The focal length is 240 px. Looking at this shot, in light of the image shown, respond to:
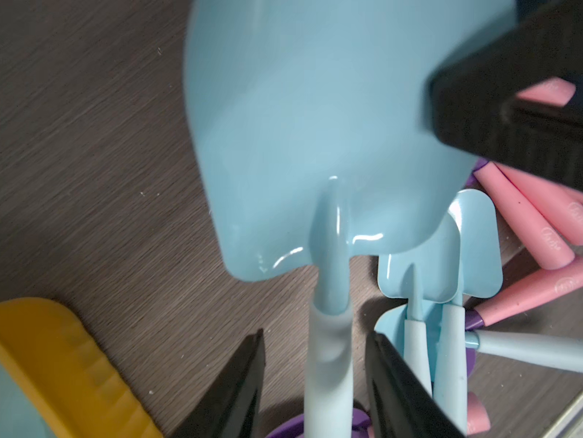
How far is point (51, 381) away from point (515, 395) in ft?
1.27

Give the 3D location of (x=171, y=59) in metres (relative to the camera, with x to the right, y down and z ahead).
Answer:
(-0.101, -0.127, 0.212)

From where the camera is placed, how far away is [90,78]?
0.21m

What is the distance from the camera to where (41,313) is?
0.619ft

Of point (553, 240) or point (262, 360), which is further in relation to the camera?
point (553, 240)

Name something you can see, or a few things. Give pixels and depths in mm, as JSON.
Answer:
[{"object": "light blue shovel", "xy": [314, 113], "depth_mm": 61}]

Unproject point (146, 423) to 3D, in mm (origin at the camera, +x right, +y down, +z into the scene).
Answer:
(-112, 149, 205)

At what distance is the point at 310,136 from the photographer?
6.5cm

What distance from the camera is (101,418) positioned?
0.597ft

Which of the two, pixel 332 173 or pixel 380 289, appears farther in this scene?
pixel 380 289

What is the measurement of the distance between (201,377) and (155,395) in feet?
0.13

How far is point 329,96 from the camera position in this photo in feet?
0.19

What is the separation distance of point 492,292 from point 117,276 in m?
0.32

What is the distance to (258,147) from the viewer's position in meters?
0.07

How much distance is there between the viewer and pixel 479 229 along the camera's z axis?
0.21m

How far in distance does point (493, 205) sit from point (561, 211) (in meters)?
0.05

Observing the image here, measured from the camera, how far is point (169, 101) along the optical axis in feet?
0.70
